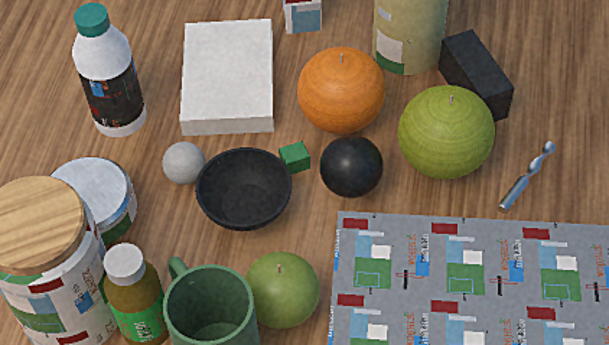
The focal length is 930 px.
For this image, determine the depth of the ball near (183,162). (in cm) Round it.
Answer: About 83 cm
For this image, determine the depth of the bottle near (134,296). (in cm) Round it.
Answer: About 70 cm
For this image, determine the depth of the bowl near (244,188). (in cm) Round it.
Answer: About 85 cm
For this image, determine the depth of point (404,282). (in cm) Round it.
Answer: About 76 cm
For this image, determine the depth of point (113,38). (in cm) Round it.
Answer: About 82 cm
